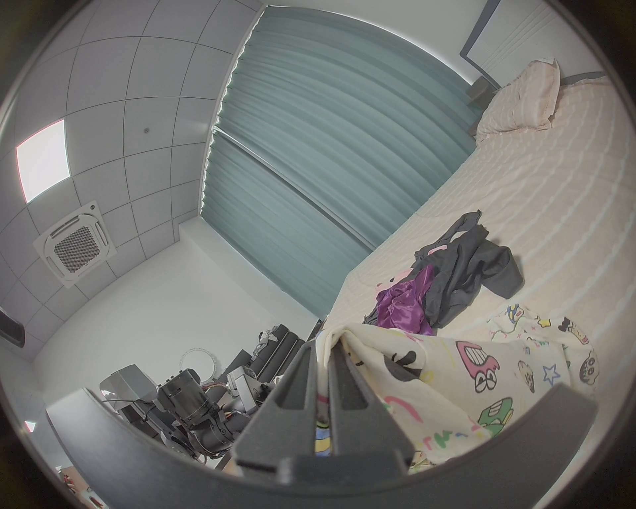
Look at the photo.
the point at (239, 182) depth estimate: 2.02 meters
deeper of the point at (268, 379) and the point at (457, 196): The point at (268, 379)
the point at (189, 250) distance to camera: 2.61 meters
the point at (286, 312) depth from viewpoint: 2.54 meters
